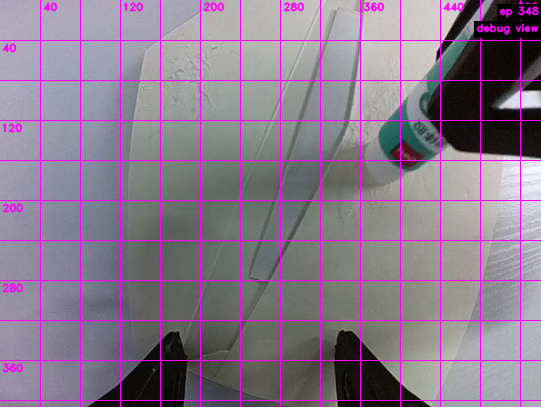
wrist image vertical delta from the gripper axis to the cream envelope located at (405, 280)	up by 0.018 meters
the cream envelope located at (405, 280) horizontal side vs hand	right
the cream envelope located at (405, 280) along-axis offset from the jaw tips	0.014 meters
